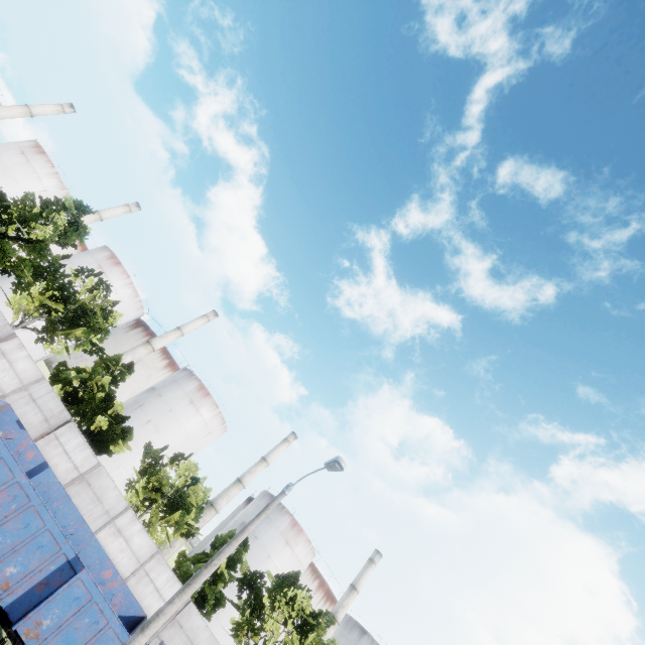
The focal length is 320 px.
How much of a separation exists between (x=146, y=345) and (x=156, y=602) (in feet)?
123

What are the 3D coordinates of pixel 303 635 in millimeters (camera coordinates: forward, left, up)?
(21703, 1255, -21059)

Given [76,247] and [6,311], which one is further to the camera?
[6,311]

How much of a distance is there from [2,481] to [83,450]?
275 inches

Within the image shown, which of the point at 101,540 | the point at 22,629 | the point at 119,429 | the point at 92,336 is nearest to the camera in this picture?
the point at 22,629

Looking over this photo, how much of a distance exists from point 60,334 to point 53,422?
7.71 m

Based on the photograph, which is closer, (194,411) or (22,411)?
(22,411)

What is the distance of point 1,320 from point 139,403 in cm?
3217

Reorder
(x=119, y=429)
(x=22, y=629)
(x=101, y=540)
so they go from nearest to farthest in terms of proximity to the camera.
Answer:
(x=22, y=629)
(x=101, y=540)
(x=119, y=429)

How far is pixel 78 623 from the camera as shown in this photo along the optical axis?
35.3 feet

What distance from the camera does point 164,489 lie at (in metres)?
19.5

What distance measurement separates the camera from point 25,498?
11.3 meters

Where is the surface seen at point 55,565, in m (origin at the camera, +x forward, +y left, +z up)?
(11.00, 9.09, -8.30)

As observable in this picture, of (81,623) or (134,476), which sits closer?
(81,623)

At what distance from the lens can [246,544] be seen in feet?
77.0

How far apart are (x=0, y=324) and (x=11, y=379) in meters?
3.26

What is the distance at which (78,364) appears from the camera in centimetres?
7688

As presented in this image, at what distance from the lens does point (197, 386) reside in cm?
4978

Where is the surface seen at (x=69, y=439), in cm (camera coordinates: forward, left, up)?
(1756, 1380, -639)

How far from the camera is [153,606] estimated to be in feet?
55.3

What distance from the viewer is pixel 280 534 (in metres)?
47.6

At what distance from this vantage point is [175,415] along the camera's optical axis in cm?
4678

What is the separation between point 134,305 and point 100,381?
31350 mm
